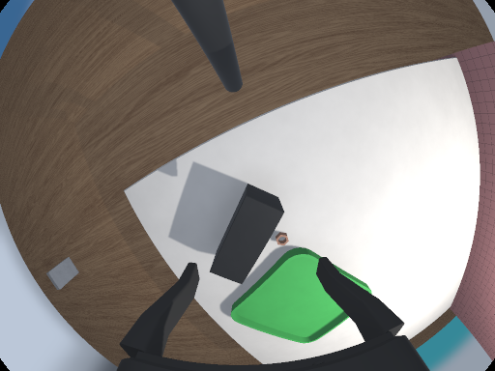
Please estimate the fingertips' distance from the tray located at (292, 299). From the end effector fingertips to the tray located at (292, 299) it is 21.5 centimeters.
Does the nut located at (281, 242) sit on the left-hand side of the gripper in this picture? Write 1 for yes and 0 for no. 0
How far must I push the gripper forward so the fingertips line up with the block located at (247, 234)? Depth-wise, along the approach, the block located at (247, 234) lies in front of the fingers by 6.8 centimeters.
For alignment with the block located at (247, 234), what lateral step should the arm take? For the fingers to line up with the block located at (247, 234), the hand should shift 0.8 centimeters to the left.
